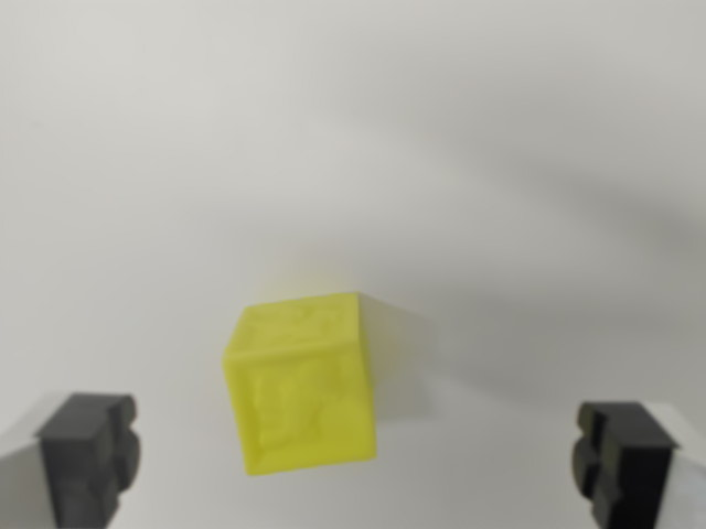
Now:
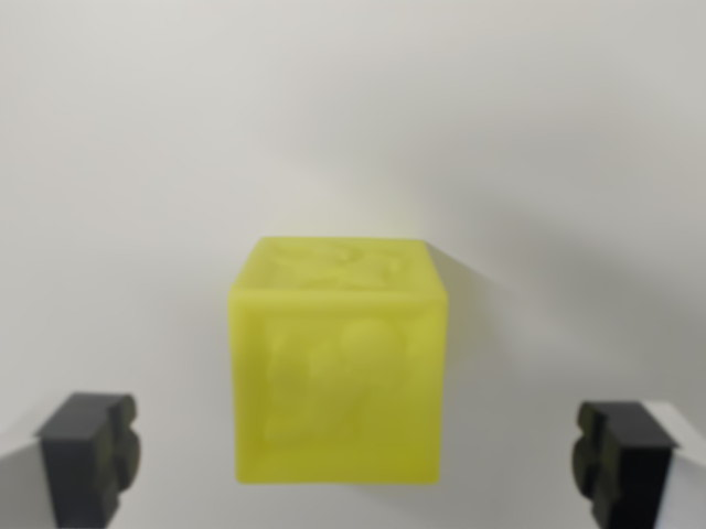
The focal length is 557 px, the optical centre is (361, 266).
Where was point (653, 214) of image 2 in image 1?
[515, 251]
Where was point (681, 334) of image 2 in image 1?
[554, 331]
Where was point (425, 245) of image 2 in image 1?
[358, 295]
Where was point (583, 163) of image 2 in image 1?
[457, 225]
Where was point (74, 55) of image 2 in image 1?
[103, 207]
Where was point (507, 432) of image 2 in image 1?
[444, 417]
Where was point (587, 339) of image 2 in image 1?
[487, 344]
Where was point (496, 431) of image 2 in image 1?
[436, 418]
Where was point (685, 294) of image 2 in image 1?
[551, 303]
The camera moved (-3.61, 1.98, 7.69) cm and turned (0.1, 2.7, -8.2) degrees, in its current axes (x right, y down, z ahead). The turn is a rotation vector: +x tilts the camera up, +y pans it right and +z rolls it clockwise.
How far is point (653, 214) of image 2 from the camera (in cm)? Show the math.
In image 1: (515, 251)
Lens distortion: small
Corrected for the turn = (515, 251) rotated by (-0.1, -2.7, 8.2) degrees = (488, 272)
Parallax in x = 488 - 653 = -165 px
Pixels from centre = 488 - 361 = 127 px
Depth = (focal length * move right - pixels from centre * move ahead) / parallax = (557 * (-3.61) - 127 * 7.69) / (-165) = (-2010.77 - 976.63) / (-165) = -2987.4 / (-165) = 18.1 cm
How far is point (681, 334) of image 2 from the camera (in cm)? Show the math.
In image 1: (554, 331)
Lens distortion: small
Corrected for the turn = (554, 331) rotated by (-0.1, -2.7, 8.2) degrees = (514, 356)
Parallax in x = 514 - 681 = -167 px
Pixels from centre = 514 - 361 = 153 px
Depth = (focal length * move right - pixels from centre * move ahead) / parallax = (557 * (-3.61) - 153 * 7.69) / (-167) = (-2010.77 - 1176.57) / (-167) = -3187.34 / (-167) = 19.1 cm
